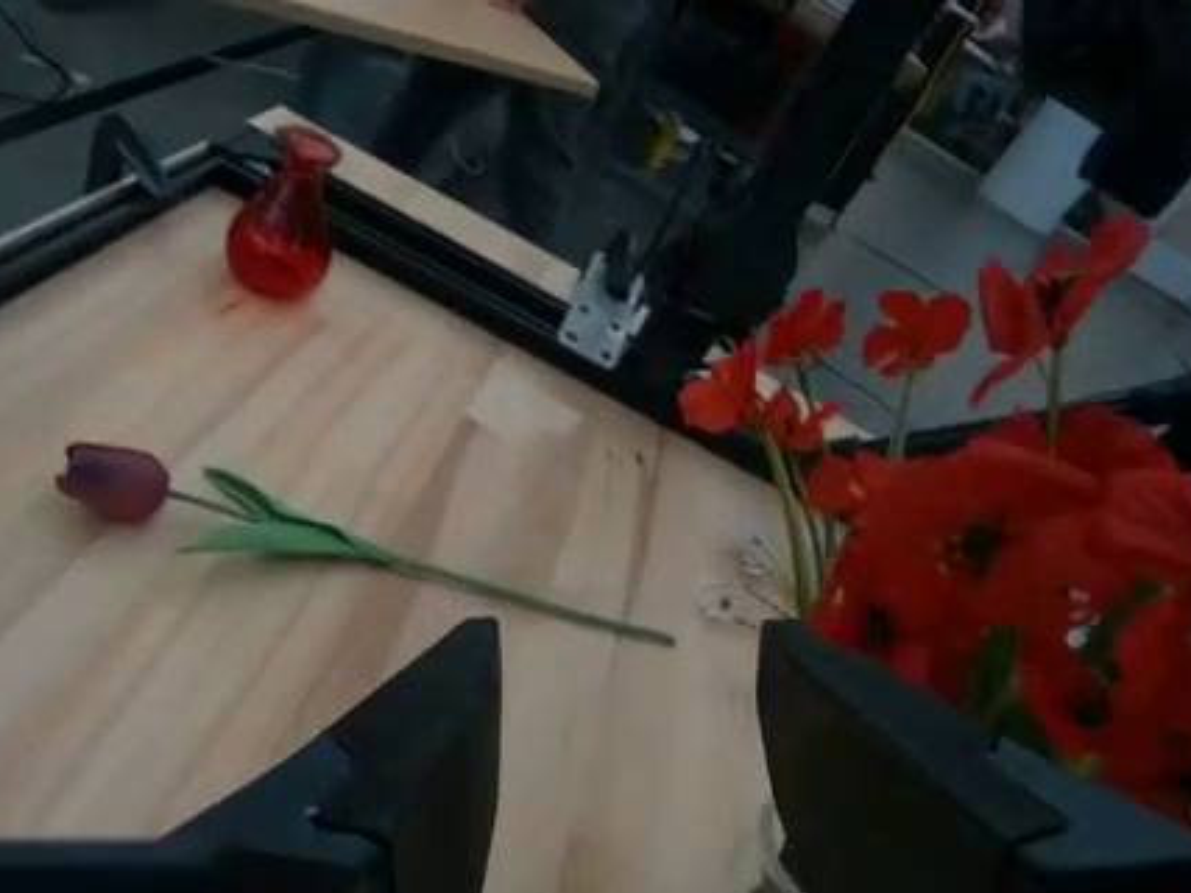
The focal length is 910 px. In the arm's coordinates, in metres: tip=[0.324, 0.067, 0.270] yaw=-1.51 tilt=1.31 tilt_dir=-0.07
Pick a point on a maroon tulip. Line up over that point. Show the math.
Maroon tulip: at (118, 481)
Spot straight below the gripper: below the picture
Offset right in the picture ≈ -0.130 m
Offset up in the picture ≈ 0.266 m
Picture right, in the arm's axes = (cos(yaw), sin(yaw)) = (cos(-1.51), sin(-1.51)) = (0.061, -0.998)
Picture up, in the arm's axes = (-sin(yaw), cos(yaw)) = (0.998, 0.061)
Move = offset right × picture right + offset up × picture up = -0.130 × (0.061, -0.998) + 0.266 × (0.998, 0.061) = (0.258, 0.146) m
Goal = tip + move = (0.324, 0.067) + (0.258, 0.146) = (0.582, 0.213) m
Length of the move = √(0.258² + 0.146²) = 0.296 m
Lined up before moving (within 0.02 m)? 0.296 ≥ 0.02, so no
